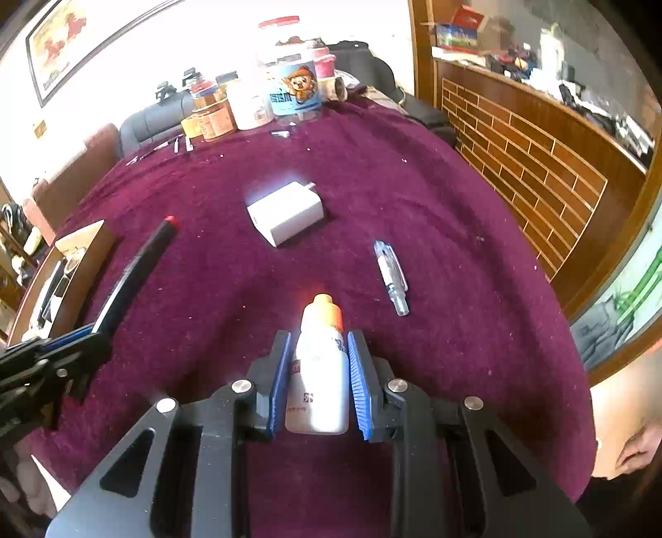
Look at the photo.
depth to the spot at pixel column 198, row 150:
45.5 centimetres.
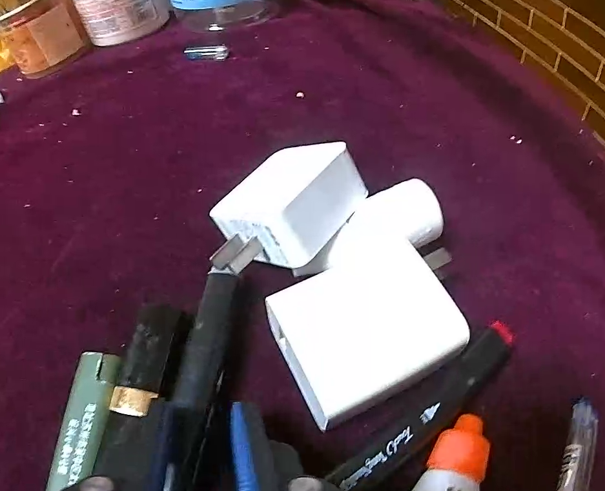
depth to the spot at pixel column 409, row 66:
26.7 centimetres.
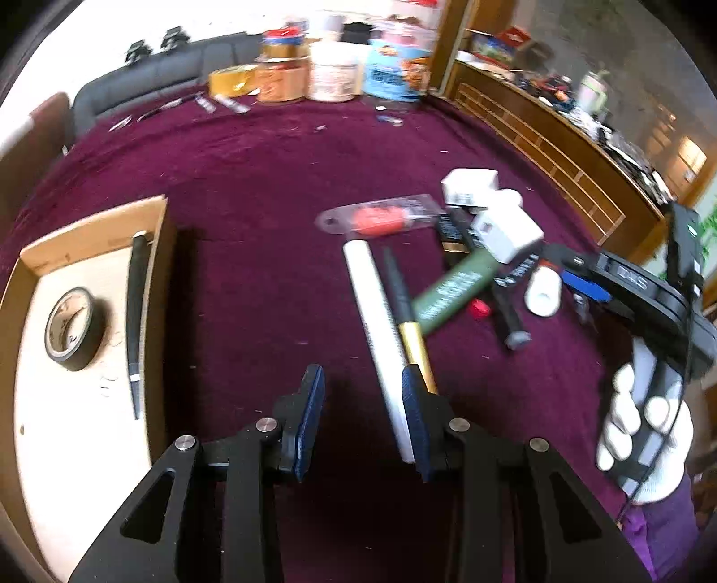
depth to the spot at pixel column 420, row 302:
17.4 centimetres.
